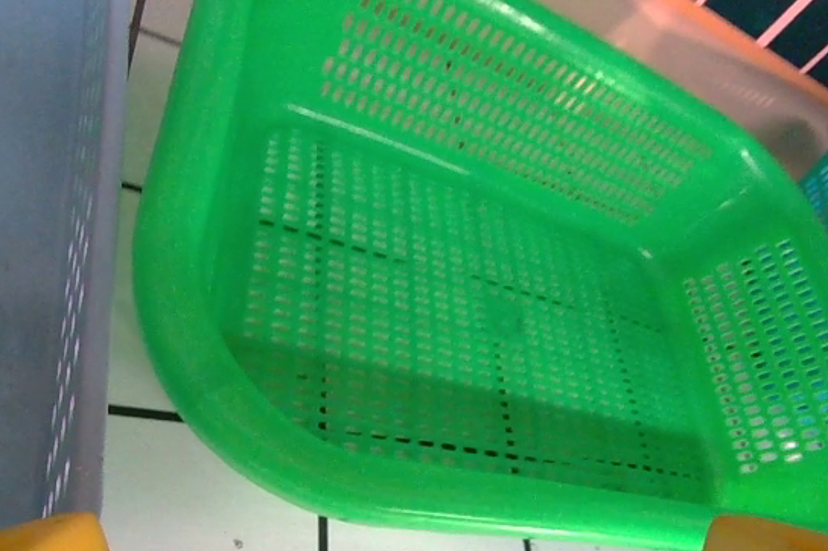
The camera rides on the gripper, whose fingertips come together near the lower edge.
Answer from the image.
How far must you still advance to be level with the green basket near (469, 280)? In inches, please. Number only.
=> 9.2
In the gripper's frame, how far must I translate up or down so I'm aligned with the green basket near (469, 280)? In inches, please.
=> down by 2.0
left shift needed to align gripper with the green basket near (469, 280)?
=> Nope
